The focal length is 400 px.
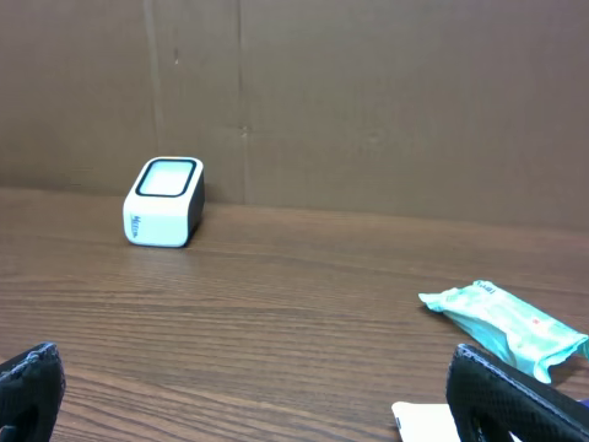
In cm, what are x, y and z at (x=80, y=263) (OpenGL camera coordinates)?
(-27.0, -5.4, -47.6)

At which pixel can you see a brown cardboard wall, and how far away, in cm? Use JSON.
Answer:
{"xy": [355, 98], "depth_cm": 57.3}

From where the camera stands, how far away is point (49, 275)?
0.45 m

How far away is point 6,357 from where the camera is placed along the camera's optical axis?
330 mm

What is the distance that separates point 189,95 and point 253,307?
1.187 feet

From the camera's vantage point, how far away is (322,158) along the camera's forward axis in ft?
2.02

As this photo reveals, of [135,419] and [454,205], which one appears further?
[454,205]

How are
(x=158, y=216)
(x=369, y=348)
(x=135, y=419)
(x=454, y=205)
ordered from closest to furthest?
(x=135, y=419) → (x=369, y=348) → (x=158, y=216) → (x=454, y=205)

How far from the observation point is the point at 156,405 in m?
0.30

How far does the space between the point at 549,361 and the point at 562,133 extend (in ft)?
1.16

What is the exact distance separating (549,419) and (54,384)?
3.87 inches

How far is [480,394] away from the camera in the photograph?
8.5 centimetres

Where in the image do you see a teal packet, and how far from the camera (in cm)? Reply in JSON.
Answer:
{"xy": [508, 328], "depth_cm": 36.1}

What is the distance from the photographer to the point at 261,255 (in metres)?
0.51

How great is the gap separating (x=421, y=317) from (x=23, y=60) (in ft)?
2.34

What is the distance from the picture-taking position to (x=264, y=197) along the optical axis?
25.83 inches

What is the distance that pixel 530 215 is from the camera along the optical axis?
1.989 ft

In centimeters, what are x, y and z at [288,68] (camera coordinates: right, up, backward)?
(-0.9, 21.7, -56.6)

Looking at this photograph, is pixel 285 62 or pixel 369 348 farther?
pixel 285 62
